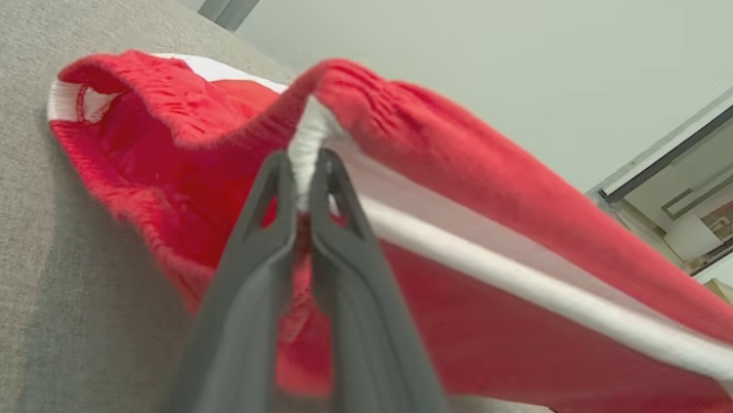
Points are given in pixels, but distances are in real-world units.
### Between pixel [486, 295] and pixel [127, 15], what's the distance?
My estimate is 273mm.

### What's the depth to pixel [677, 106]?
It's about 1058mm away.

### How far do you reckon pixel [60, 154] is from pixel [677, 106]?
Roughly 1148mm in a straight line.

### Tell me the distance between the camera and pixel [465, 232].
It's roughly 156mm from the lens.

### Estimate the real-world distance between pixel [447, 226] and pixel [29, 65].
It comes to 202mm.

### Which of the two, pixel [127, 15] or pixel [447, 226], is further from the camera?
Looks like pixel [127, 15].

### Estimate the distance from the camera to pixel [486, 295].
Roughly 168mm from the viewpoint.

